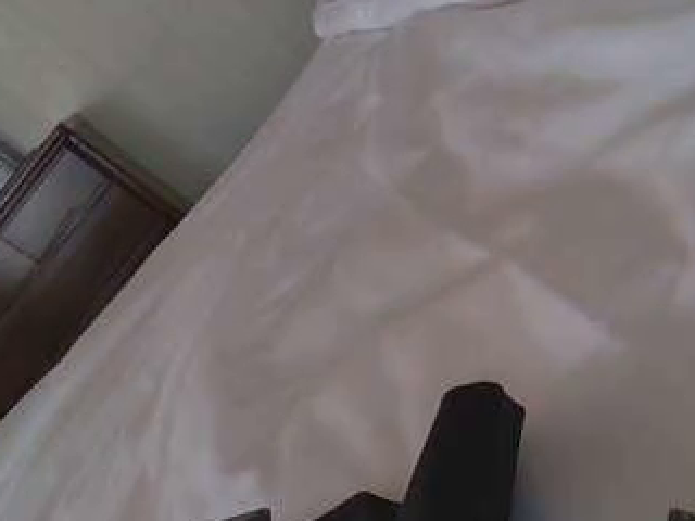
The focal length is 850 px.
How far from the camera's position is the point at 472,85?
0.581m

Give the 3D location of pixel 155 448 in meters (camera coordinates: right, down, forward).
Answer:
(-0.133, 0.132, 0.600)

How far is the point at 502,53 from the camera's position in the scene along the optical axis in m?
0.562

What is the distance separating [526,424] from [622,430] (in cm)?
4.8

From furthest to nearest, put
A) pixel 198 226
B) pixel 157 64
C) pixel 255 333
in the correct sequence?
1. pixel 157 64
2. pixel 198 226
3. pixel 255 333

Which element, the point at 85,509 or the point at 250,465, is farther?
the point at 85,509

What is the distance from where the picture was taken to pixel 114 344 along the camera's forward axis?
1031 millimetres

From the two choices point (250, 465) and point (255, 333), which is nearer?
point (250, 465)

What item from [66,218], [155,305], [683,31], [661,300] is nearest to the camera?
[661,300]

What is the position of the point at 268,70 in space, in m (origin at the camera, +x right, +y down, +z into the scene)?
(-0.281, -0.690, 3.225)

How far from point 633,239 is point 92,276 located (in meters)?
2.646

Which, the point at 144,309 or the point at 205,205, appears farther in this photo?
the point at 205,205

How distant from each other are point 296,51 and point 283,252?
2689 mm

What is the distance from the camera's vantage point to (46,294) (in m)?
2.785

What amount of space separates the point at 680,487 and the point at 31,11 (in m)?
3.167

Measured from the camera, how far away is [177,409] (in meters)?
0.603

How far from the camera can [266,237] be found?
2.350 feet

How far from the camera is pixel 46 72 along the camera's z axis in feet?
10.135

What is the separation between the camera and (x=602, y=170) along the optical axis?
376mm

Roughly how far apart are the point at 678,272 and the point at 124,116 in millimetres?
3058

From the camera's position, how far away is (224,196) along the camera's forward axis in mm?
1153

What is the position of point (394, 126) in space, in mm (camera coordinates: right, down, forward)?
(37, -101, 657)

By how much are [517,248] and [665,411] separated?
14.8 centimetres
